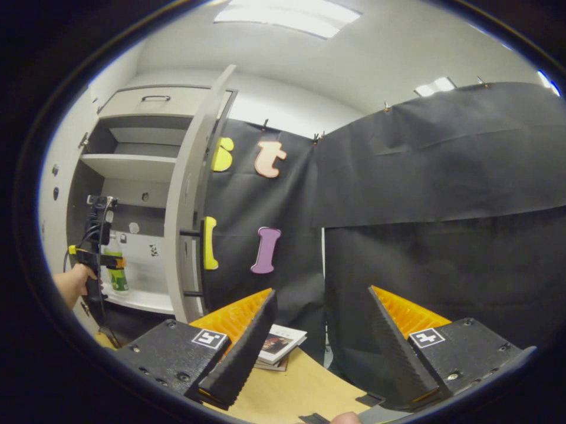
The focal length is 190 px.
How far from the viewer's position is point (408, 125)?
2.031 ft

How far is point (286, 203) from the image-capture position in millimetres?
1124

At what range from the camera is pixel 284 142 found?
3.967ft

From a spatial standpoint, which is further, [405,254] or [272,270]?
[272,270]

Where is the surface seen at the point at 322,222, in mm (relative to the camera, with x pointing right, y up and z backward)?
(227, -67, -1056)

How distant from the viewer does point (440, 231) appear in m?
0.49

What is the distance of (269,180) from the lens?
112.2 cm

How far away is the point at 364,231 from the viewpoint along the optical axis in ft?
2.62

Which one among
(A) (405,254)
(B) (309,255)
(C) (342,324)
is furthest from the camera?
(B) (309,255)

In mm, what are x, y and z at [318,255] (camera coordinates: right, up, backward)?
(211, -308, -1116)

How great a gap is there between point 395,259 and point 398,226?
6.18 inches

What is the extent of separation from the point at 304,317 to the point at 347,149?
3.826 feet

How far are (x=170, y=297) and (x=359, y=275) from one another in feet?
2.62

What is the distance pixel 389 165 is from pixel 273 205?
67.1 centimetres

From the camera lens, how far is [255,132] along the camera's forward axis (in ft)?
3.73

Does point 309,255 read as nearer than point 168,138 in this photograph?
No

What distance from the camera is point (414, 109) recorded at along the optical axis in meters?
0.59
